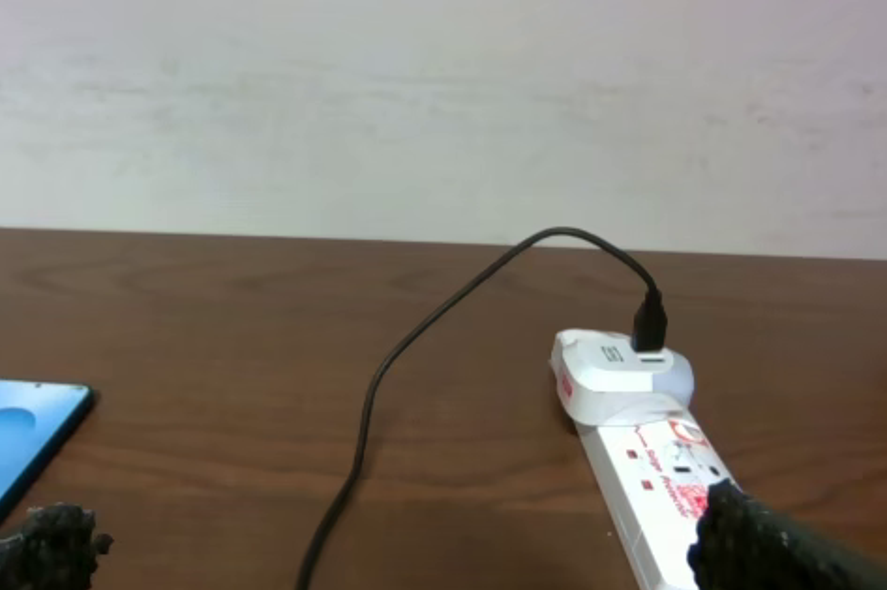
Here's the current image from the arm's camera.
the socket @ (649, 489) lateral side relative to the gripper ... Right
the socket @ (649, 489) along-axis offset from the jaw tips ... 16.6 cm
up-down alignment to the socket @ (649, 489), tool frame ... 12.0 cm down
